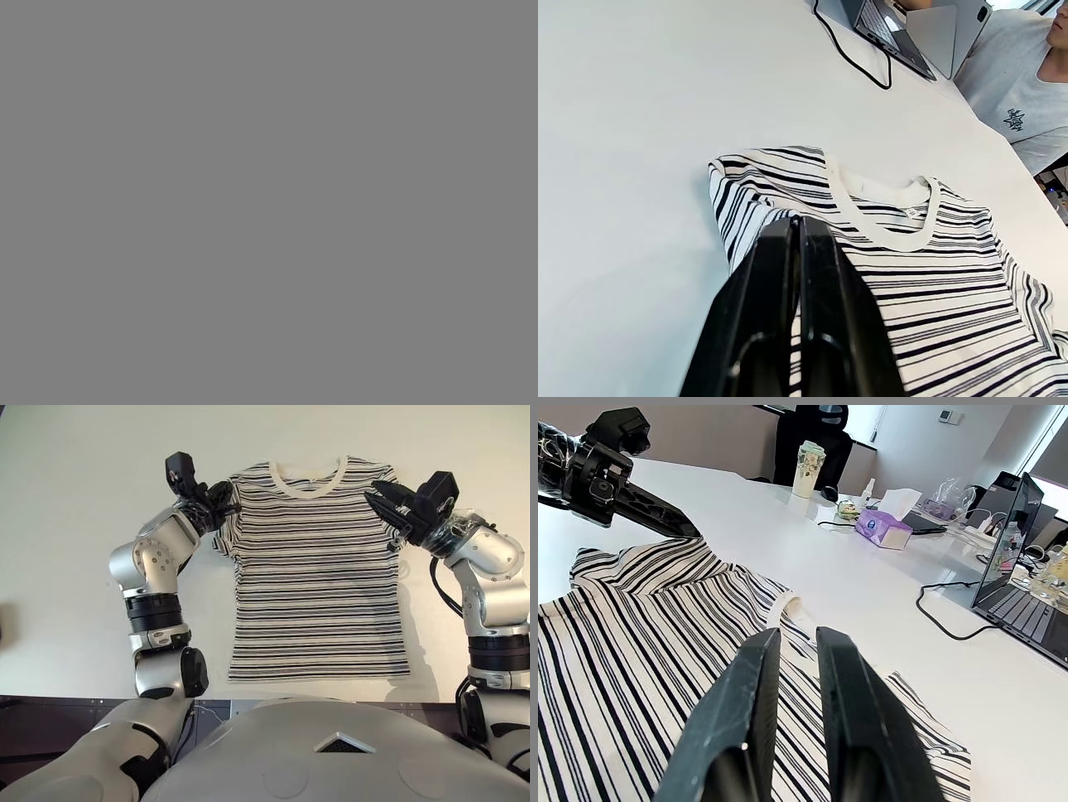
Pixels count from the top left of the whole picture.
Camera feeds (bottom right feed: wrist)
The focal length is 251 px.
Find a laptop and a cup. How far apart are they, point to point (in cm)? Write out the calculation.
Laptop: pixel (1027, 605), depth: about 61.4 cm
Cup: pixel (807, 467), depth: about 81.4 cm
Difference across the image: about 70.0 cm
Depth difference = 81.4 - 61.4 = 20.0 cm
Straight-line distance = sqrt(difference across the image^2 + depth difference^2) = sqrt(70.0^2 + 20.0^2) = 72.8 cm
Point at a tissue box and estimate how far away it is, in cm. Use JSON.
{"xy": [890, 529], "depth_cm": 65.7}
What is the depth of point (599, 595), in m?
0.25
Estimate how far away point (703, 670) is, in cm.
22.1
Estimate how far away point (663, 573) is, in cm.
27.7
